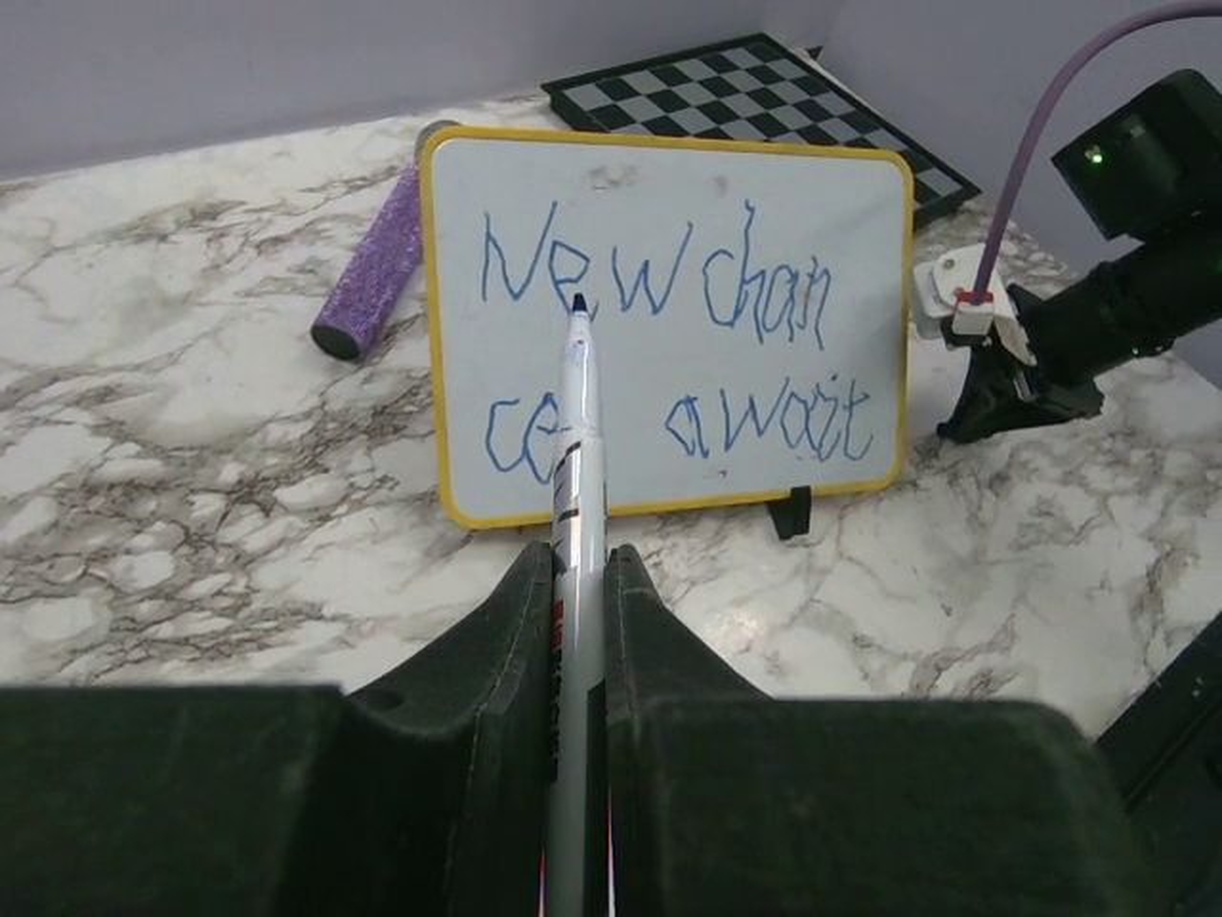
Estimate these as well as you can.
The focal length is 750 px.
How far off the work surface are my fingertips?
26.2 cm.
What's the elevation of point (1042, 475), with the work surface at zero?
0.0 cm.
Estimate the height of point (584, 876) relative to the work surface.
28.2 cm.
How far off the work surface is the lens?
39.5 cm.
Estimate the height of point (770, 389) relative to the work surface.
7.1 cm.
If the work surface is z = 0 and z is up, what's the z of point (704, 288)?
11.2 cm.
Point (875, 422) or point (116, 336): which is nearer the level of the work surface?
Point (116, 336).
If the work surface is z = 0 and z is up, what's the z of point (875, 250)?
12.6 cm.
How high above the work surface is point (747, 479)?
3.4 cm.
